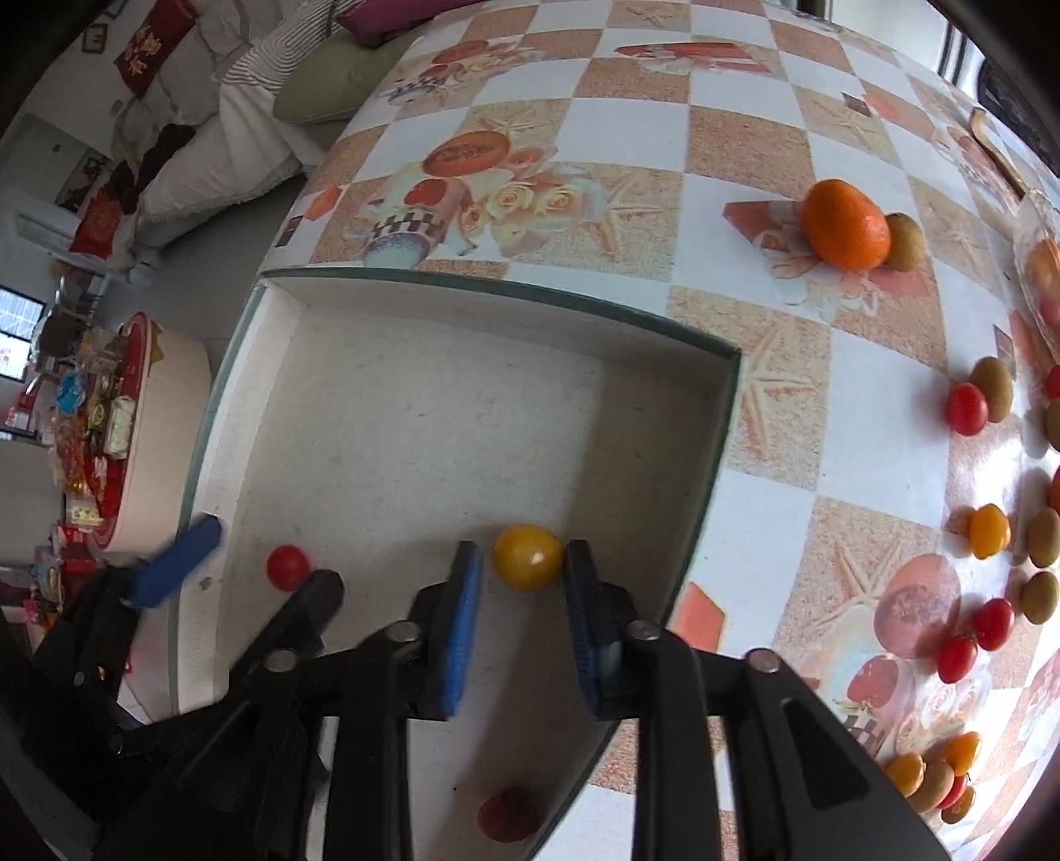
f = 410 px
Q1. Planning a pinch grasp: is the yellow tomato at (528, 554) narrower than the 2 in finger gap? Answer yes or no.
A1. Yes

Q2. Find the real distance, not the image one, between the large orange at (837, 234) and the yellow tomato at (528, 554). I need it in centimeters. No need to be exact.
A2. About 15 cm

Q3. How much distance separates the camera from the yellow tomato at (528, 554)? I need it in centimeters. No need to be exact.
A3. About 11 cm

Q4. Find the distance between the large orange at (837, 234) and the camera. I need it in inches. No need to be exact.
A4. About 4 in

